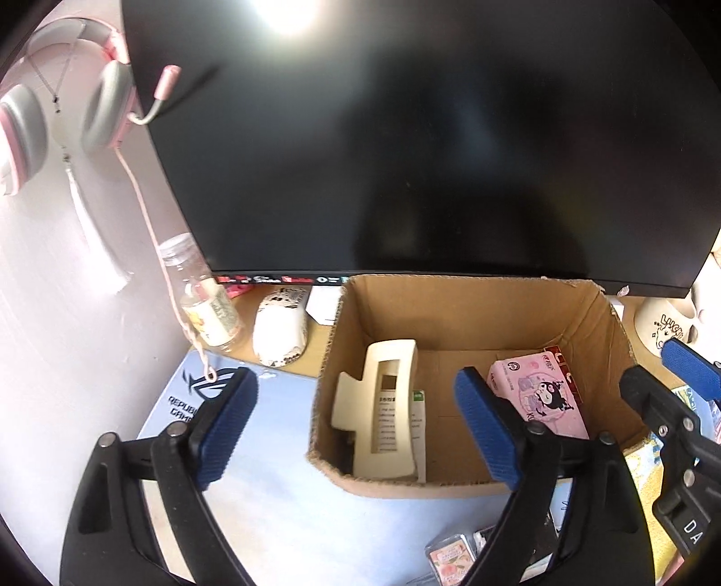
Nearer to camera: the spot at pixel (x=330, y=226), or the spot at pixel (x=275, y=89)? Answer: the spot at pixel (x=275, y=89)
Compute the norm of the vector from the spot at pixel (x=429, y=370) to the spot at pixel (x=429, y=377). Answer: 0.8 cm
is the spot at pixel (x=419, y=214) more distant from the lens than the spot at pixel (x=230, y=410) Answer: yes
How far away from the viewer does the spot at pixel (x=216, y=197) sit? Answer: 19.6 cm
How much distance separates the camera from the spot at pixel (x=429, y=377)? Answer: 26.1 cm
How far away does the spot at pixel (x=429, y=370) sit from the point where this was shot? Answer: 26.7 cm
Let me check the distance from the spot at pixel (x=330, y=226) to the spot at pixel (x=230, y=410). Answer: 15.9 cm
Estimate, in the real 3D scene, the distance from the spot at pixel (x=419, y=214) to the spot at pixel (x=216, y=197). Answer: 16.0 cm
